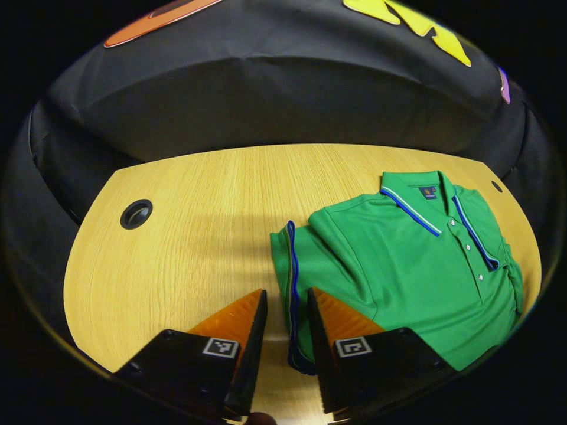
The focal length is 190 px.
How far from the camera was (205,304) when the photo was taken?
0.418 ft

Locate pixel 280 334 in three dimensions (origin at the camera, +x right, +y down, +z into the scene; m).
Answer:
(-0.004, 0.109, 0.119)

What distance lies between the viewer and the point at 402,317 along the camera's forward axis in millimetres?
118

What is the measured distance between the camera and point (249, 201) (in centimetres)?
20.3

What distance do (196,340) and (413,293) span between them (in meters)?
0.18

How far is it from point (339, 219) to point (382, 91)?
0.874ft

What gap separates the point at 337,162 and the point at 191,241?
0.23 meters

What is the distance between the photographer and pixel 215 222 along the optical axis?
183mm

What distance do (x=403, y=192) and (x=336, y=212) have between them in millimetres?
111

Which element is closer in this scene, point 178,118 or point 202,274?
point 202,274

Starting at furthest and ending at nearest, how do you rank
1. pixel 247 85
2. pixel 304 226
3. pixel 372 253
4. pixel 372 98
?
1. pixel 372 98
2. pixel 247 85
3. pixel 304 226
4. pixel 372 253

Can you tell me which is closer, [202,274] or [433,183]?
[202,274]

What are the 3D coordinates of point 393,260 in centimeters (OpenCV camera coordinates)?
(10.6, 5.2, 15.6)

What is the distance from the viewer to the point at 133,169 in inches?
10.17

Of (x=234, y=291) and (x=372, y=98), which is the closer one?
(x=234, y=291)

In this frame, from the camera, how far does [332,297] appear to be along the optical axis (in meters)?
0.12

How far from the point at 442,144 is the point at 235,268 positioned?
52.4 centimetres

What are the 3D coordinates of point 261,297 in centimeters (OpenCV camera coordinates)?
(-1.7, 7.2, 12.7)

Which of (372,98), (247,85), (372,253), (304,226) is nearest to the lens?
(372,253)

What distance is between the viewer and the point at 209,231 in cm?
17.5

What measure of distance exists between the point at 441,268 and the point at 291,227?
0.18m

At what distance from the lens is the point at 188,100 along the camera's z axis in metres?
0.21

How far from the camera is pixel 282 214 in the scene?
0.629ft
